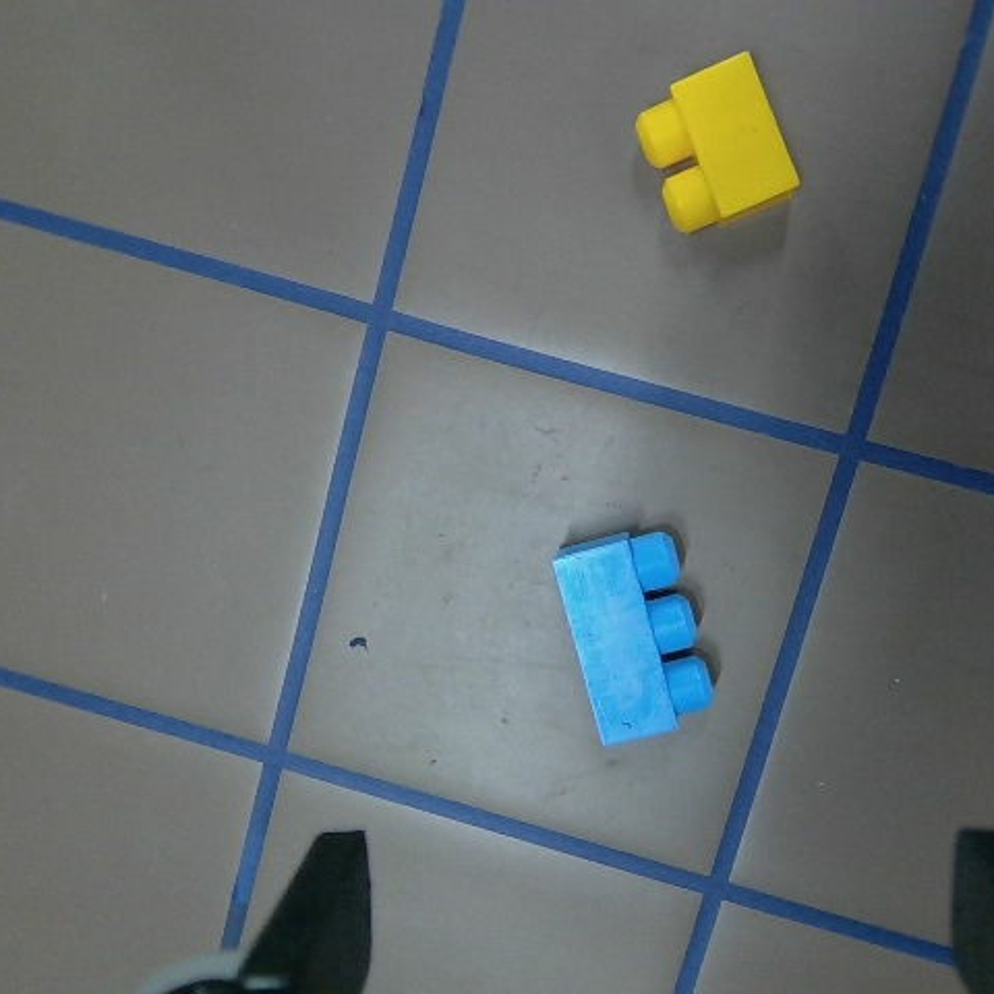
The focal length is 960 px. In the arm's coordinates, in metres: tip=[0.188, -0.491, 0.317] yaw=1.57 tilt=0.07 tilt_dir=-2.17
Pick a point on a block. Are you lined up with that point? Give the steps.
Block: pixel (626, 622)
Spot straight below the gripper: (662, 575)
Offset right in the picture ≈ -0.017 m
Offset up in the picture ≈ -0.022 m
Picture right, in the arm's axes = (cos(yaw), sin(yaw)) = (cos(1.57), sin(1.57)) = (0.001, 1.000)
Picture up, in the arm's axes = (-sin(yaw), cos(yaw)) = (-1.000, 0.001)
Move = offset right × picture right + offset up × picture up = -0.017 × (0.001, 1.000) + (-0.022) × (-1.000, 0.001) = (0.022, -0.017) m
New position = tip + move = (0.188, -0.491) + (0.022, -0.017) = (0.210, -0.508) m
Distance to move = √(0.022² + (-0.017)²) = 0.028 m
Lined up (within 0.02 m)? 0.028 ≥ 0.02, so no
